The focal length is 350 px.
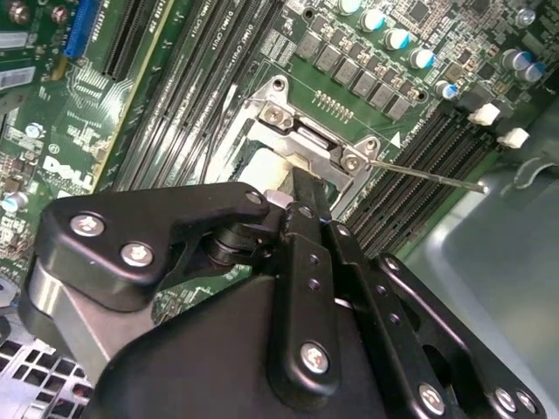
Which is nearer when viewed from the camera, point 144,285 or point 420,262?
point 144,285

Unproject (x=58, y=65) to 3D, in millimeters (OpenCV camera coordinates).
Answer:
(-97, -62, 150)

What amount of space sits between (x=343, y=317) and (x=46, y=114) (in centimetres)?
17.3

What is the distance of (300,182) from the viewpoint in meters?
0.16

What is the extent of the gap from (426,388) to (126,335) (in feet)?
0.19

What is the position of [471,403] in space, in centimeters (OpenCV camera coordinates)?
(4.7, 4.8, 8.3)

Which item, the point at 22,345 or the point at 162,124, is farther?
the point at 22,345

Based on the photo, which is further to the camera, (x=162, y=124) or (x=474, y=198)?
(x=474, y=198)

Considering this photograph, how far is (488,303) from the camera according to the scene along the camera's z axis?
15.6 cm

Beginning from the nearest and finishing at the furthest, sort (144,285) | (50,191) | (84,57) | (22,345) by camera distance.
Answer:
1. (144,285)
2. (84,57)
3. (50,191)
4. (22,345)

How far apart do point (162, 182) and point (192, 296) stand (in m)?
0.08

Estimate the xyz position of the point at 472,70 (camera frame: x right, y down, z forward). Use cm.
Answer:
(9.3, -6.6, 16.4)

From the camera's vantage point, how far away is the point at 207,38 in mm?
155

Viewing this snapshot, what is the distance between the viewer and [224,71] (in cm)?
16.2

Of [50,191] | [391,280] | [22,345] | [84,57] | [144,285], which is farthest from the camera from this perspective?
[22,345]

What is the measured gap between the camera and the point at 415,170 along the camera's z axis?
18.4cm

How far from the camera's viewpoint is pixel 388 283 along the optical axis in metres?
0.10

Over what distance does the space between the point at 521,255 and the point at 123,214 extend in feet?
0.54

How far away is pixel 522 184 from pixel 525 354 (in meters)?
0.08

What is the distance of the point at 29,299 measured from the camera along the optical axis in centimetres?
7.3

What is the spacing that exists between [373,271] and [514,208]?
0.11 meters

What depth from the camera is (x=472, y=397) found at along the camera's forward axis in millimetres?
83

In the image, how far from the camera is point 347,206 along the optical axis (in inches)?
7.72
